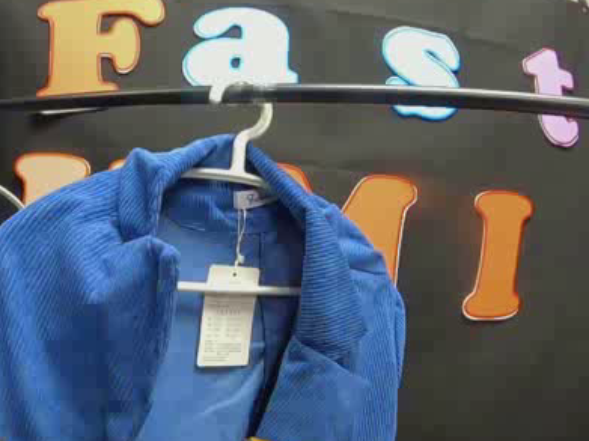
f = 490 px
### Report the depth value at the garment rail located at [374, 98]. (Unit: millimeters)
roughly 359 millimetres

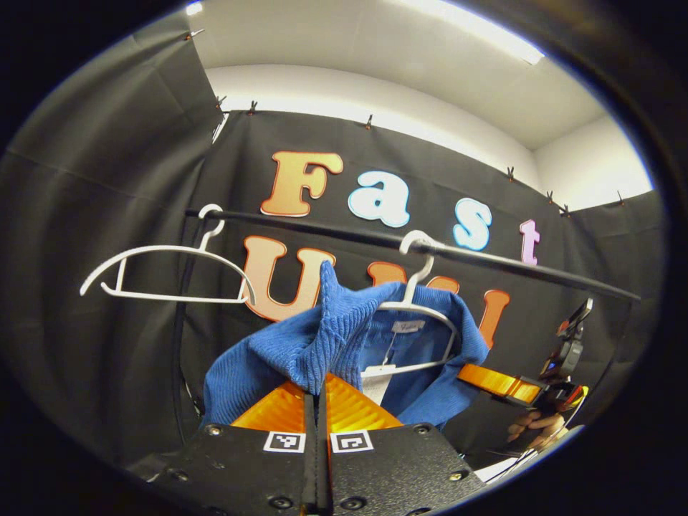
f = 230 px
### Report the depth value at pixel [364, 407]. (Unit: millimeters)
roughly 90 millimetres

